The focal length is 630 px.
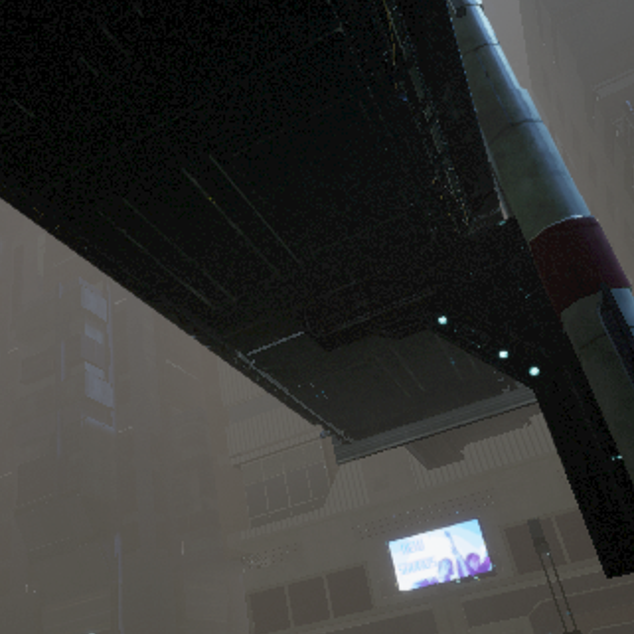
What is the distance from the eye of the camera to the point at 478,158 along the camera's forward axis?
9.51m

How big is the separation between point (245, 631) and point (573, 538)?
28.9 metres

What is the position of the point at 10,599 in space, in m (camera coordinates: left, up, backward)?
(22.93, -21.15, -44.61)

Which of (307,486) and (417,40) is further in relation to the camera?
(307,486)

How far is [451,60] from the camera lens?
7.98 m

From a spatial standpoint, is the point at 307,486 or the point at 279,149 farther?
the point at 307,486

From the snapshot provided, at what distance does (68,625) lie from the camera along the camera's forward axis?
136 ft

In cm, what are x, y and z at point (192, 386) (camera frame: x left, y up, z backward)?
(1109, -623, -5500)

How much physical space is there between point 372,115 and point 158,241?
10.5 feet

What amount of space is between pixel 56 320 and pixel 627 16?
146ft

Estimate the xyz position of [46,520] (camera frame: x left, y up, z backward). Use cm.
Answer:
(1898, -1429, -4231)

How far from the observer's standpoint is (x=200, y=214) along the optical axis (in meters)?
8.17

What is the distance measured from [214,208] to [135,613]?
130 feet

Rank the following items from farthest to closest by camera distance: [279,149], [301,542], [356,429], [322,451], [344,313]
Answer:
[322,451] → [301,542] → [356,429] → [344,313] → [279,149]

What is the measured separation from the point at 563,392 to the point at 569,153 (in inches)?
1887

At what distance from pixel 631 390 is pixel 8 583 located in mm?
50718

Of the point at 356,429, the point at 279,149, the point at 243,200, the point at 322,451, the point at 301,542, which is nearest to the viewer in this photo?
the point at 279,149

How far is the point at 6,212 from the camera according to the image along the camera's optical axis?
2571 inches

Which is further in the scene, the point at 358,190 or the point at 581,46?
the point at 581,46

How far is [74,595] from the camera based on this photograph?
42.3m

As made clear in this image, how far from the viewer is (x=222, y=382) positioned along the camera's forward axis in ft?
150

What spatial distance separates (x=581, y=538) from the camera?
107 feet

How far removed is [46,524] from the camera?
42.3 metres
